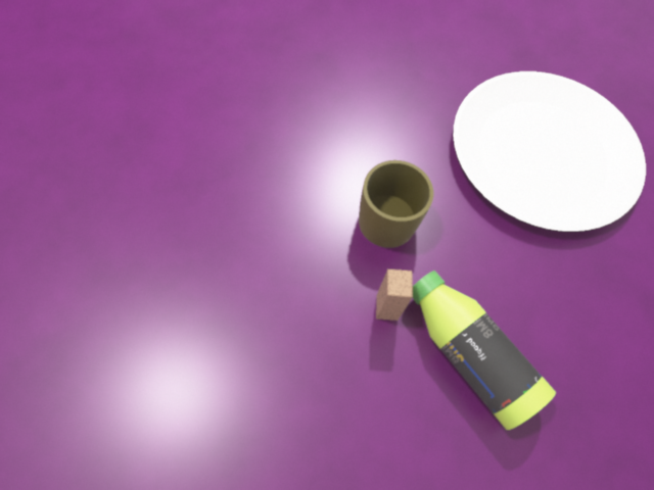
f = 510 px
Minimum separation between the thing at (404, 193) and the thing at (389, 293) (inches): 2
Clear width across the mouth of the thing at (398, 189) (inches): 2
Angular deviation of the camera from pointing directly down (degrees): 25
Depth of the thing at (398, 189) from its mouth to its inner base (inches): 2
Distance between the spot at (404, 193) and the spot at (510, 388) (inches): 8
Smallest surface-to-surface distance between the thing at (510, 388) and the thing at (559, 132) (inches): 4
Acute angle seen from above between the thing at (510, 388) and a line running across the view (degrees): 54
